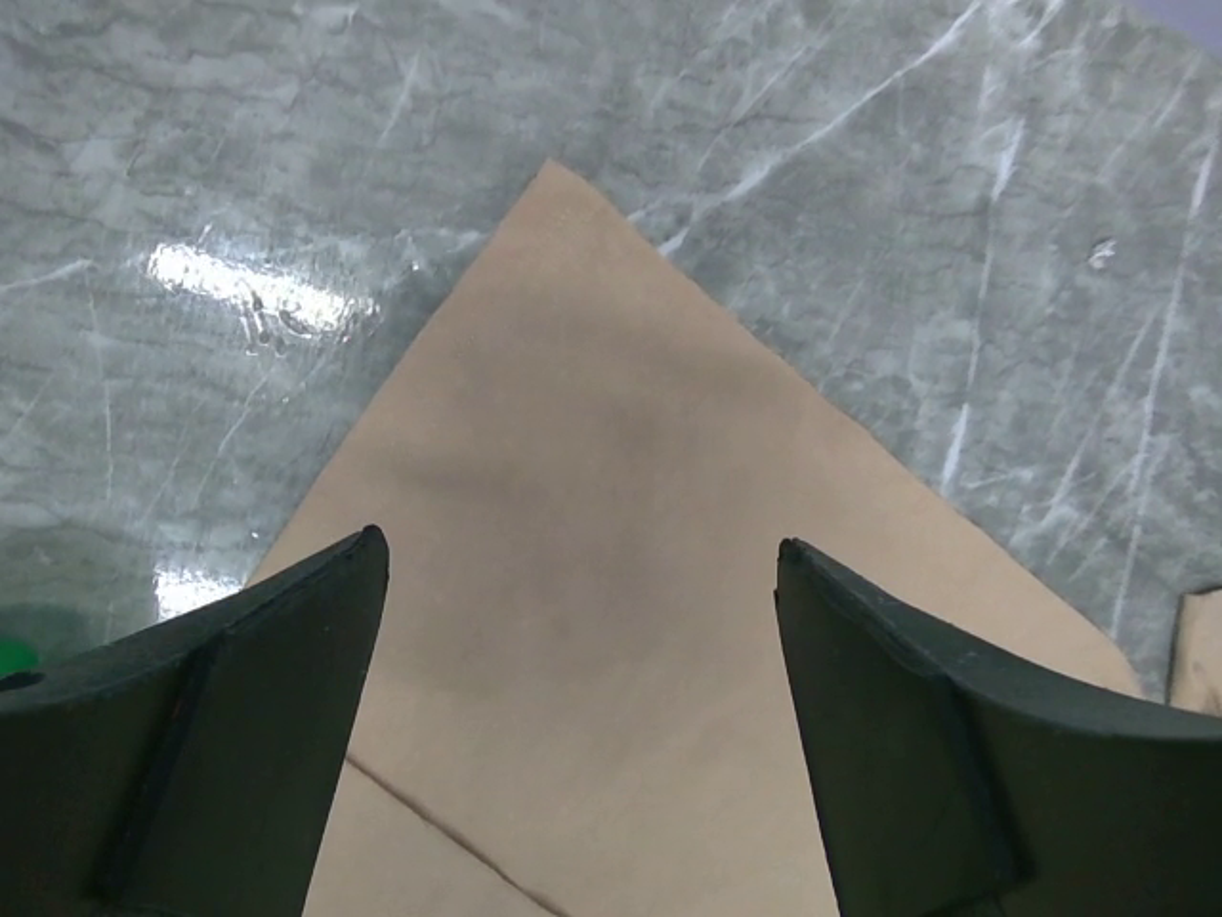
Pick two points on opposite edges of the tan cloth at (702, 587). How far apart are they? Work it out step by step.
Real span ≈ 20.9 cm
Edge pixels: (477, 845), (849, 419)
Span in the image = √((849 − 477)² + (845 − 419)²) = 566 px
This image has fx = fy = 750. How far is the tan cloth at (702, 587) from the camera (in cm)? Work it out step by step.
Distance = focal length × real span ÷ span in the image = 750 × 20.9 ÷ 566 = 27.7 cm
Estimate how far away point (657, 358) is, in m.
0.26
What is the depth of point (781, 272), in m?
0.27
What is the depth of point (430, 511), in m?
0.25
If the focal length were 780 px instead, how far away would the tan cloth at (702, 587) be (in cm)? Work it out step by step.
Distance = focal length × real span ÷ span in the image = 780 × 20.9 ÷ 566 = 28.8 cm
